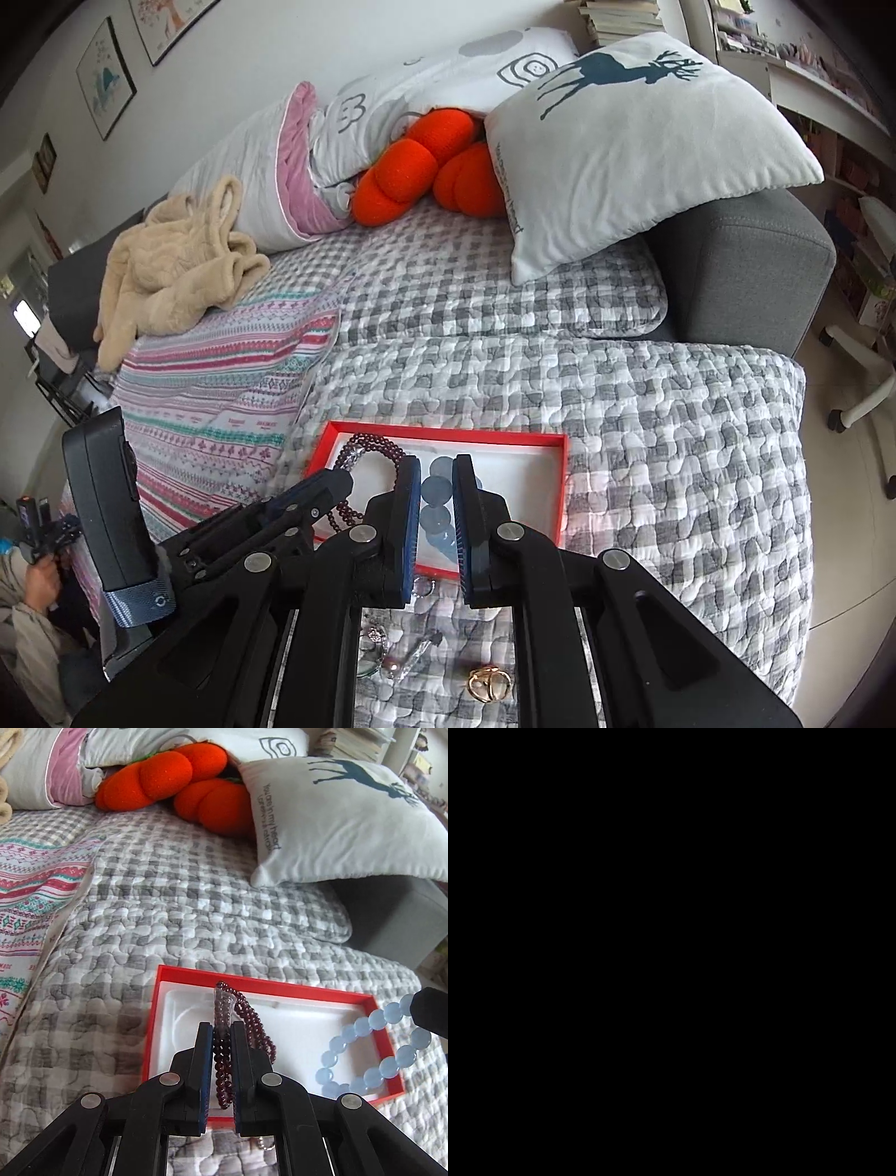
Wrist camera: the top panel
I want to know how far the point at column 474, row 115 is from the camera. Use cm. 52.0 cm
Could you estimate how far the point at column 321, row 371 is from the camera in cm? 40.7 cm
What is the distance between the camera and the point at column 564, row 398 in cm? 27.6 cm
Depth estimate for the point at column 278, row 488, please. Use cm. 30.6 cm
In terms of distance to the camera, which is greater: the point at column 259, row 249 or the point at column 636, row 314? the point at column 259, row 249
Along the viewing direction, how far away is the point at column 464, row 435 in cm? 22.4 cm
